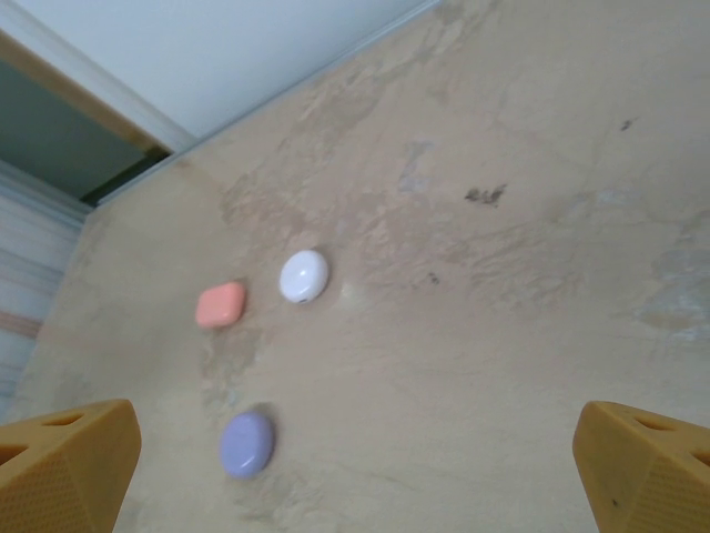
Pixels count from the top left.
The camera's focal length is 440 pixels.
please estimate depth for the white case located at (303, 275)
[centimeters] The camera is 38.3 cm from the white case located at (303, 275).
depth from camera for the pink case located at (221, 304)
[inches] 17.2 in from the camera.
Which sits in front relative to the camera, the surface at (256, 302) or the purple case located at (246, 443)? The purple case located at (246, 443) is in front.
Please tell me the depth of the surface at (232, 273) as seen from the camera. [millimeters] Roughly 484 mm.
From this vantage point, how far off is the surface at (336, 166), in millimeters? Around 456 mm.
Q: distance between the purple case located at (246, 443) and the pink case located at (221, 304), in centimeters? approx 14.9 cm
